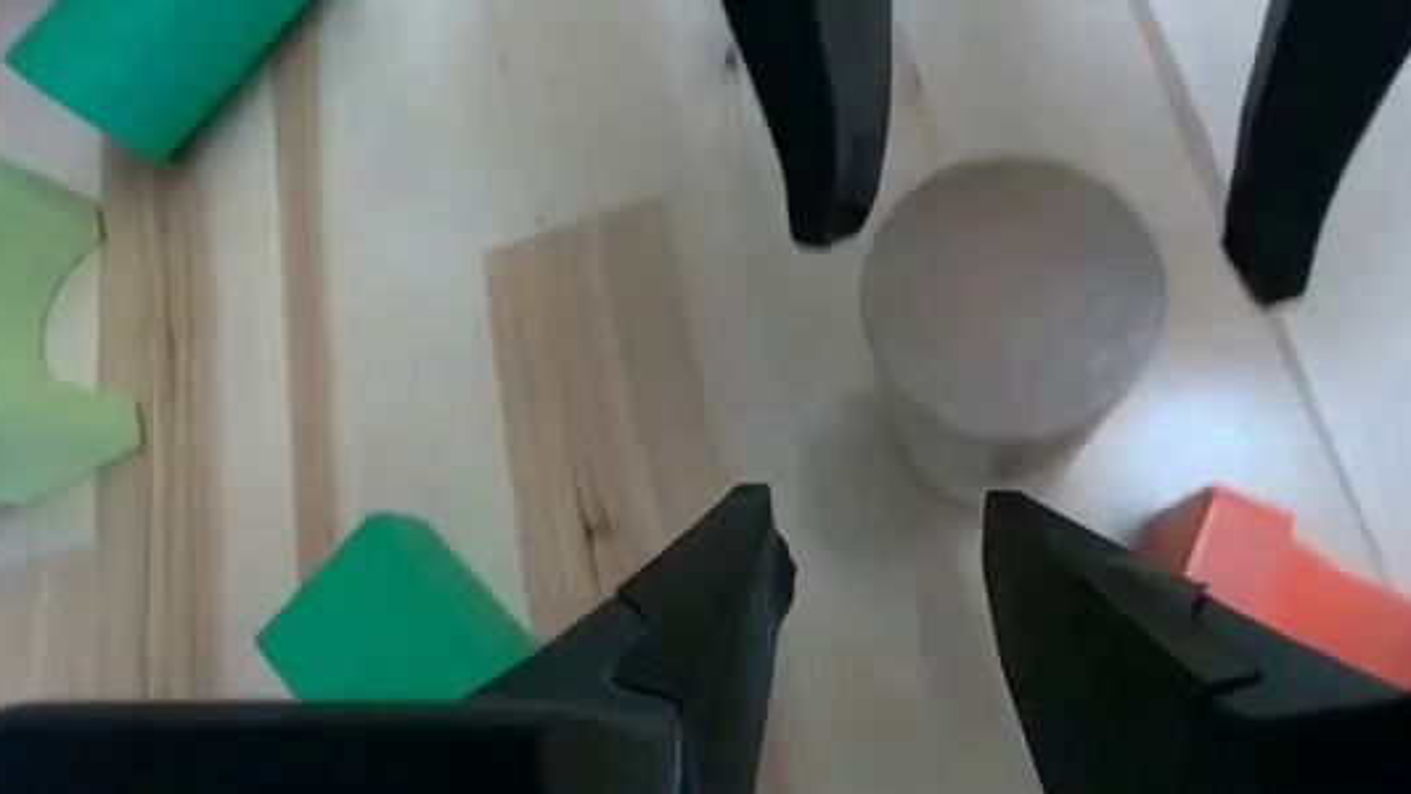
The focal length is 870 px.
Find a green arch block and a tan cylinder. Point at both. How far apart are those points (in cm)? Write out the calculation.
Green arch block: at (33, 432), depth ≈ 15.0 cm
Tan cylinder: at (1015, 268), depth ≈ 8.7 cm
Offset across the image ≈ 15.9 cm
Depth offset = 15.0 − 8.7 = 6.3 cm
Total distance = √(offset across the image² + depth offset²) = √(15.9² + 6.3²) = 17.1 cm
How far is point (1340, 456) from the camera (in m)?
0.13
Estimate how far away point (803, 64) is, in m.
0.08
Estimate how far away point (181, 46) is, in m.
0.17
